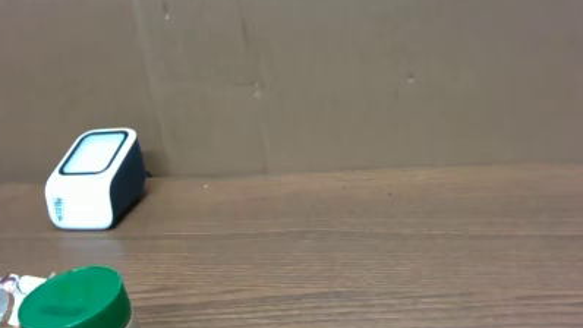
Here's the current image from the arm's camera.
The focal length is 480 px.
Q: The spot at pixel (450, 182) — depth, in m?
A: 0.572
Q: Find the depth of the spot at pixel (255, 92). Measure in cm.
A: 62.8
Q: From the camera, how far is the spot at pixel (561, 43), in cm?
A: 53.8
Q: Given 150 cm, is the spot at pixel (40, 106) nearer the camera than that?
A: yes
